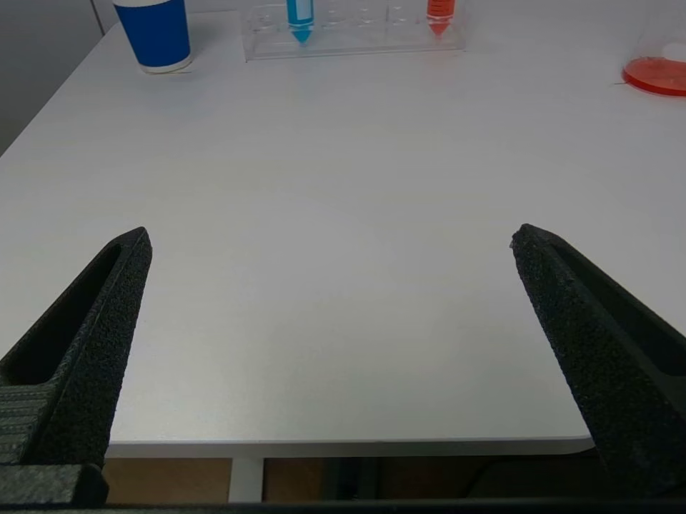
Query: how far away is the spot at pixel 406,440 from the camera in this shot
Result: 21.8 cm
Query: Quick one: the spot at pixel 628,243 nearer the lens than the spot at pixel 143,394?
Result: No
Query: I'm trying to figure out if the spot at pixel 161,411 or the spot at pixel 256,320 is closer to the camera. Which?
Result: The spot at pixel 161,411
Query: What's the camera's distance to the spot at pixel 326,261?
Result: 29.8 cm
Query: how far away is the spot at pixel 591,370 from the camera in this shot
Result: 9.2 cm
Query: Please give distance of the spot at pixel 406,440 from the spot at pixel 161,411.
Result: 12.2 cm
